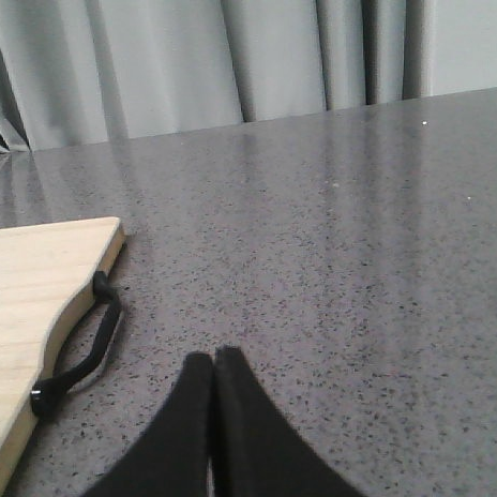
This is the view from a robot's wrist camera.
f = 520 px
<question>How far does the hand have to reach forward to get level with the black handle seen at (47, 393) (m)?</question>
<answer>0.096 meters.</answer>
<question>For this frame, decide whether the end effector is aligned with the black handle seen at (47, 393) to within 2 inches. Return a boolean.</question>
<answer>False</answer>
